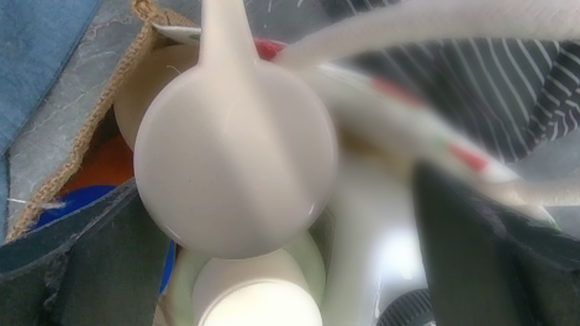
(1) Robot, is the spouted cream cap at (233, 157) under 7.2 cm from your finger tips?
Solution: yep
